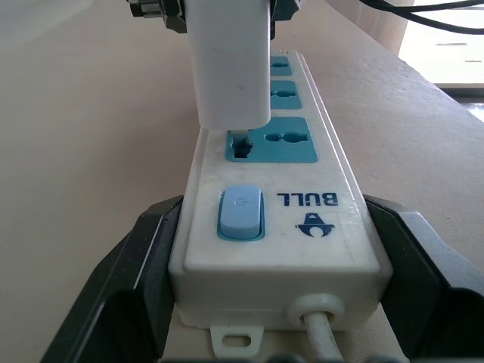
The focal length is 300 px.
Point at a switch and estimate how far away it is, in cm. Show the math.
Location: (240, 200)
Opposite edges: (220, 212), (260, 212)
Size in the image = 260 − 220 = 40 px
Actual size ≈ 1.1 cm
Distance from the camera = focal length × actual size / size in the image = 300 × 1.1 / 40 = 8.2 cm
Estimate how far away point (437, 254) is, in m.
0.06
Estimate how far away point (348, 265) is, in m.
0.07
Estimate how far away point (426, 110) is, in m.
0.20
